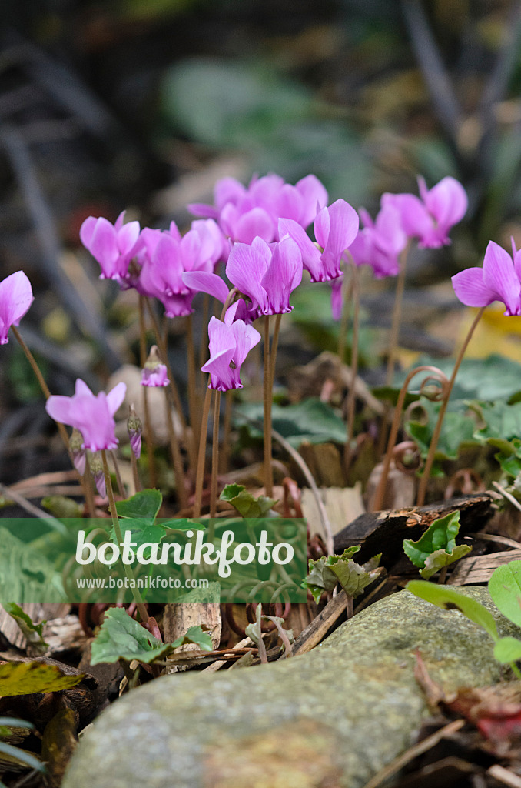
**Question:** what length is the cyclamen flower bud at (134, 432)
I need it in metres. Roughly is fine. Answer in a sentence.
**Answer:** The length of the cyclamen flower bud at (134, 432) is about 0.02 metres.

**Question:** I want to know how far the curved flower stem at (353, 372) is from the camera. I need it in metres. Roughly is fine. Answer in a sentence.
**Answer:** Along the camera's viewing axis, the curved flower stem at (353, 372) is 0.42 metres out.

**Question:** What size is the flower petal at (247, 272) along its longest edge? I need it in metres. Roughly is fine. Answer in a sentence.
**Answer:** The maximum extent of the flower petal at (247, 272) is roughly 0.02 metres.

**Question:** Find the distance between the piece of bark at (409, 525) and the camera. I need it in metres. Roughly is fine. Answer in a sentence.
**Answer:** From the viewpoint of this photo, the piece of bark at (409, 525) is 0.35 metres away.

